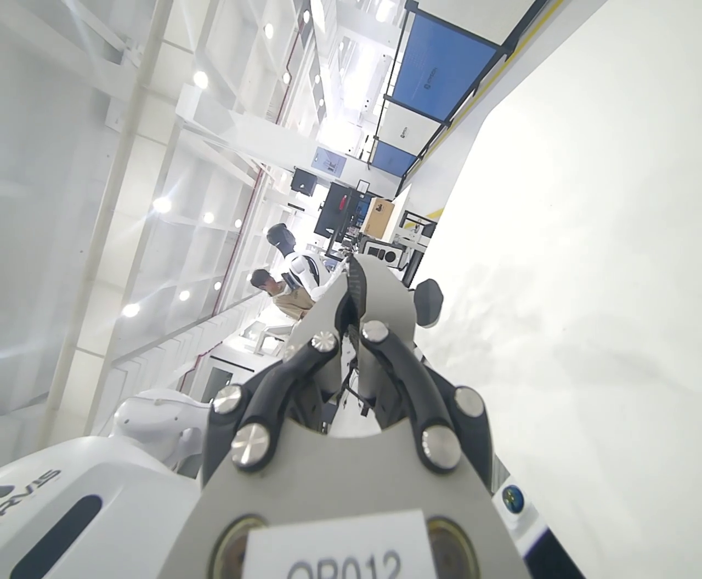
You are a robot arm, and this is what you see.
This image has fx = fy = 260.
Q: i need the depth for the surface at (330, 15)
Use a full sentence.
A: The surface at (330, 15) appears at a camera distance of 4.75 metres.
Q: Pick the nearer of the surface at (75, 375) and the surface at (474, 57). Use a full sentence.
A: Of the surface at (474, 57) and the surface at (75, 375), the one nearer the lens is the surface at (474, 57).
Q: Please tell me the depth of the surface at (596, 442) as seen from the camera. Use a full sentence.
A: From the lens, the surface at (596, 442) is about 0.17 metres away.
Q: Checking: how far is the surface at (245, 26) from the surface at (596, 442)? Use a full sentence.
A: The real-world distance between the surface at (245, 26) and the surface at (596, 442) is approximately 6.13 metres.
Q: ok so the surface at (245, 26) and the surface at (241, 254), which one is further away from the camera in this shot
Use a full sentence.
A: Of the surface at (245, 26) and the surface at (241, 254), the one farther from the camera is the surface at (241, 254).
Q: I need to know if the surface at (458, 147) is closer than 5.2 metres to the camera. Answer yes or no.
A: yes
